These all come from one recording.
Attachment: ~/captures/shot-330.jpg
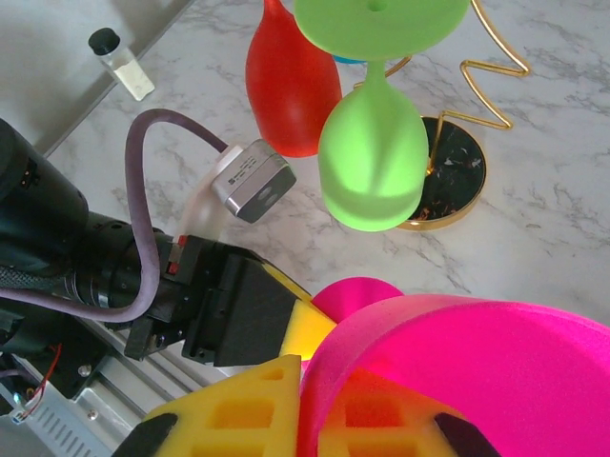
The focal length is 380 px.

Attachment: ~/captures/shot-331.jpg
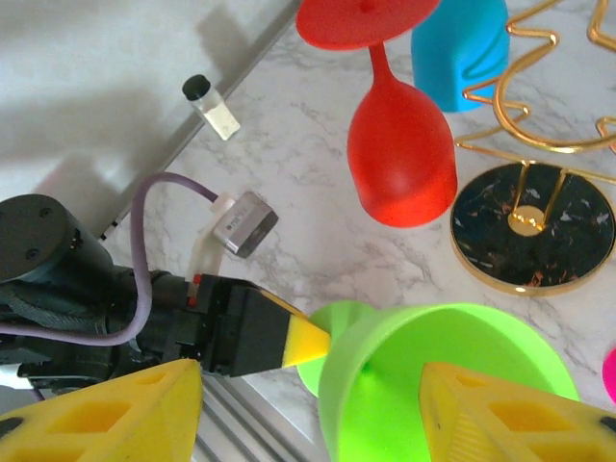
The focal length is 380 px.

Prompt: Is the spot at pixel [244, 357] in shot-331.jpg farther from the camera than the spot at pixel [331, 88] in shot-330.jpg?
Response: no

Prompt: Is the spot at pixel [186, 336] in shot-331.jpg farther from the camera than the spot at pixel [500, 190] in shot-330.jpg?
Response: no

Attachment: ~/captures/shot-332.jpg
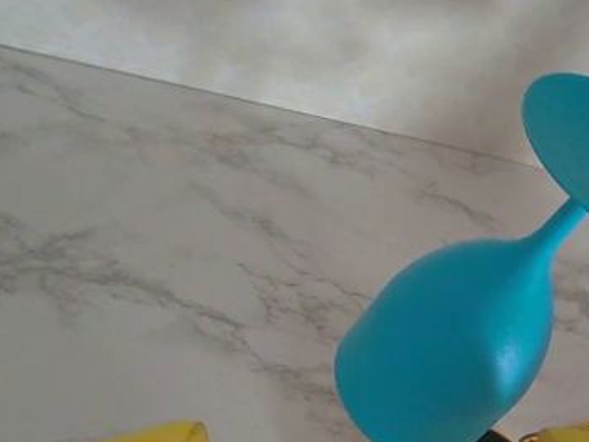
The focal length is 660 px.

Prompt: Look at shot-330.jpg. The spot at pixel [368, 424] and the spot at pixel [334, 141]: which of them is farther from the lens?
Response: the spot at pixel [334, 141]

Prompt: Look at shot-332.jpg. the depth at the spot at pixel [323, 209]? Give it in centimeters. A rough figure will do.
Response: approximately 57cm

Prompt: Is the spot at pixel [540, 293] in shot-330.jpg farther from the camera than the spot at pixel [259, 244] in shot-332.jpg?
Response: no

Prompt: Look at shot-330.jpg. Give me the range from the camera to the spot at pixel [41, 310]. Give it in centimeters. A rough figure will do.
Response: approximately 43cm

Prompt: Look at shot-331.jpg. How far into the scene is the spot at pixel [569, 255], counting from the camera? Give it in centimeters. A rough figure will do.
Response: approximately 37cm

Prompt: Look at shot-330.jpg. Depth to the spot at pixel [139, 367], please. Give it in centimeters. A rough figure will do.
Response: approximately 43cm

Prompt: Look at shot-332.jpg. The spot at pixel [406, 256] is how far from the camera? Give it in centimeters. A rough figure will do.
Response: approximately 57cm

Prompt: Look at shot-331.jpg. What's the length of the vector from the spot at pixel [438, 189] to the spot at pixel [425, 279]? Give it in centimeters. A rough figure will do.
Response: approximately 18cm

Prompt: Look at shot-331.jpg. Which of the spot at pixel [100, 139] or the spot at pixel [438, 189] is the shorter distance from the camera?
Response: the spot at pixel [438, 189]

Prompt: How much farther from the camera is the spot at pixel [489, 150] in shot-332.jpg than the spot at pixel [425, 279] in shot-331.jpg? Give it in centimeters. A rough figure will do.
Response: 26cm

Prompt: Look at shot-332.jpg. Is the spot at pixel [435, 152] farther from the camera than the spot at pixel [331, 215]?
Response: yes

